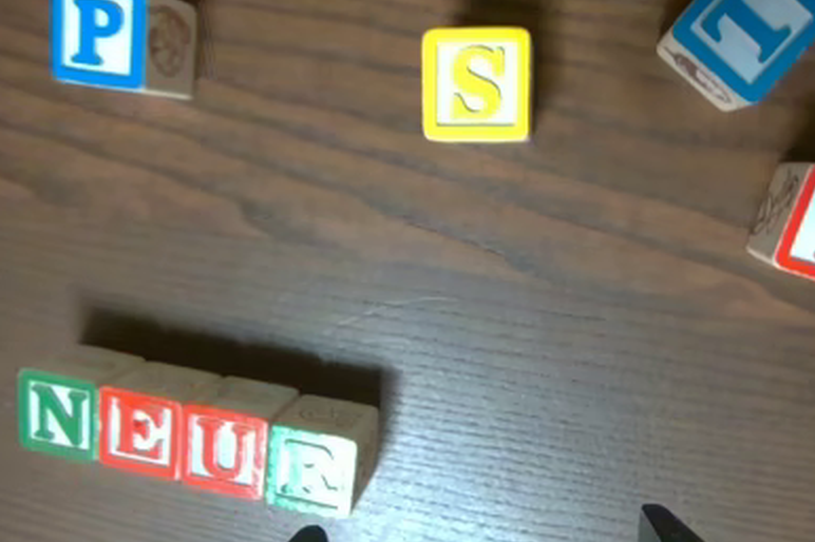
[request] Seen from the wrist camera, is moving the wooden cube at (125, 30) toward the yellow-topped cube at (478, 57) a move to the right or to the left? Answer in JSON.
[reply] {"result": "right"}
[request] Does the yellow-topped cube at (478, 57) measure less than 1.2cm in width? Answer in JSON.
[reply] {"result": false}
